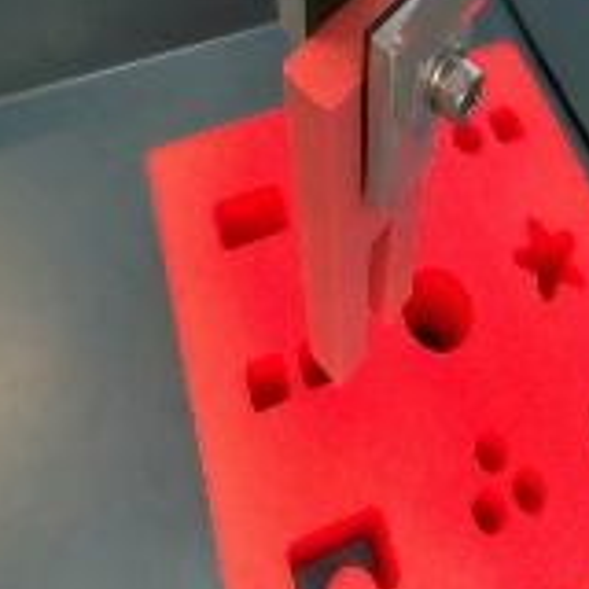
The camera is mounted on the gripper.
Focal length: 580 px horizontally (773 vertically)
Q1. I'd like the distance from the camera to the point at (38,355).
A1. about 32.5cm

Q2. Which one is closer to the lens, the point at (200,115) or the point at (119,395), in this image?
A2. the point at (119,395)

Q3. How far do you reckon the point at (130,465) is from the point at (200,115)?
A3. about 18.0cm

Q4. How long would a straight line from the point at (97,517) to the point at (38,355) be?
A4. about 7.9cm

